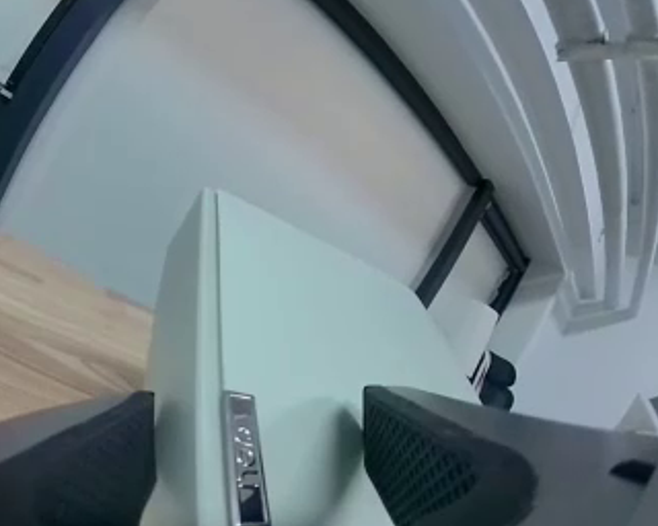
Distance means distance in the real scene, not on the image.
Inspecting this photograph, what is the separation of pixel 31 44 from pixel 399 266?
4.767ft

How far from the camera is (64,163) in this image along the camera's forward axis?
0.59 m

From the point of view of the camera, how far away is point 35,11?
1.322 feet

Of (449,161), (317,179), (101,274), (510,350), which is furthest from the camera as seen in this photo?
(510,350)

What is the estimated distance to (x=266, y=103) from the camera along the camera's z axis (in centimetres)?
83.6

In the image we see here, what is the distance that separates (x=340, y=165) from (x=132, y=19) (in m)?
0.77

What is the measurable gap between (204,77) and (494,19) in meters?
0.92

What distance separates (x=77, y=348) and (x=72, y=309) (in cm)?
8.1

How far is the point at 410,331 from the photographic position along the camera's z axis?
17.2 cm

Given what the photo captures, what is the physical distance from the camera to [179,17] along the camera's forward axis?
2.051ft

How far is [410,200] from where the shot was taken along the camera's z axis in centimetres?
127.2

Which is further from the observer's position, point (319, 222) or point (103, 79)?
point (319, 222)

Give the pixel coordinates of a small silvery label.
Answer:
(243, 461)

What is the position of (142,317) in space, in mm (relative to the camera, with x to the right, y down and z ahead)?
(-298, 94, 443)

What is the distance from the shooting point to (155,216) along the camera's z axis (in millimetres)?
767

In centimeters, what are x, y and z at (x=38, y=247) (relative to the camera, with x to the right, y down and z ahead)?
(-77.2, -3.2, 60.7)

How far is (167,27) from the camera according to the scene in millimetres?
618

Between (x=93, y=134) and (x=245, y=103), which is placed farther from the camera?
(x=245, y=103)
